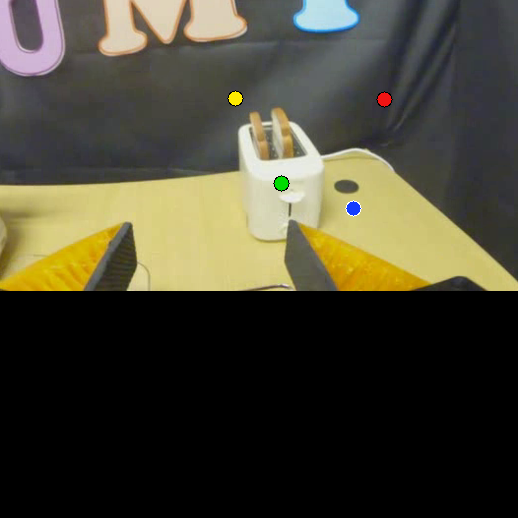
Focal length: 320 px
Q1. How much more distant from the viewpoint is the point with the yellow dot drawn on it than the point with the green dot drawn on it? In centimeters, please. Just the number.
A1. 31.2

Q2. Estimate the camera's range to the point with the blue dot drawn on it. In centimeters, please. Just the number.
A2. 61.4

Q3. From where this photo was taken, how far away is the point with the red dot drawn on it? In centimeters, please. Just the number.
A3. 82.5

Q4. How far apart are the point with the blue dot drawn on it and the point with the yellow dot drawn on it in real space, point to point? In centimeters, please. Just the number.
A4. 41.6

